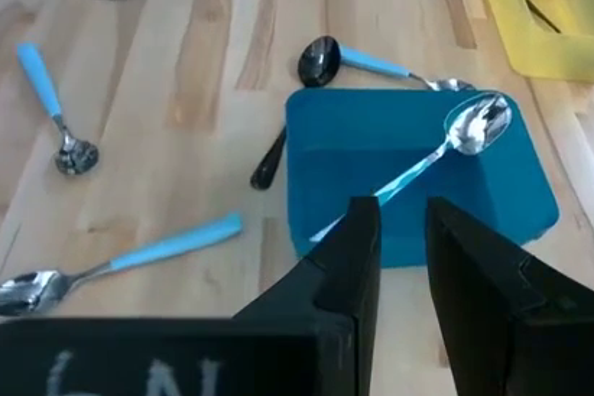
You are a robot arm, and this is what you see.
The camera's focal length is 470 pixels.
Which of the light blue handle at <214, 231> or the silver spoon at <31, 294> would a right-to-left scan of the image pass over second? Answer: the silver spoon
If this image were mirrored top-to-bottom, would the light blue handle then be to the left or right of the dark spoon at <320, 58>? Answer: left
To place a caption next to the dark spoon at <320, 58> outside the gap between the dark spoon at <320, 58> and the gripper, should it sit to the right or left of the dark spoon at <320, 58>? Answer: left
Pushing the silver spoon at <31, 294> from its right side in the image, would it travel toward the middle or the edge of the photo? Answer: the edge
